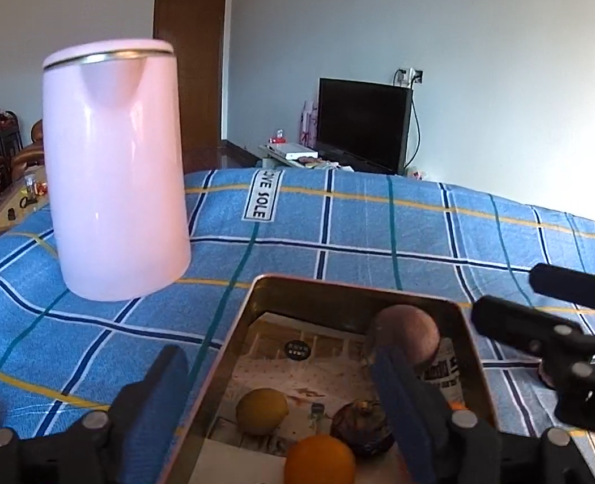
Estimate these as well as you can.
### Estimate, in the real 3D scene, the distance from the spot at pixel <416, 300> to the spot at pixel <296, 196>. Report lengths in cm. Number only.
22.2

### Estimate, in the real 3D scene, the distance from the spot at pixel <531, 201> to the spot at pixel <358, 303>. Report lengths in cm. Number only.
135.6

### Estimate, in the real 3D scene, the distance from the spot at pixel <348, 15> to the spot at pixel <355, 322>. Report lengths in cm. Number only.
231.5

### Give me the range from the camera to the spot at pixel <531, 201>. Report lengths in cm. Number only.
120.0

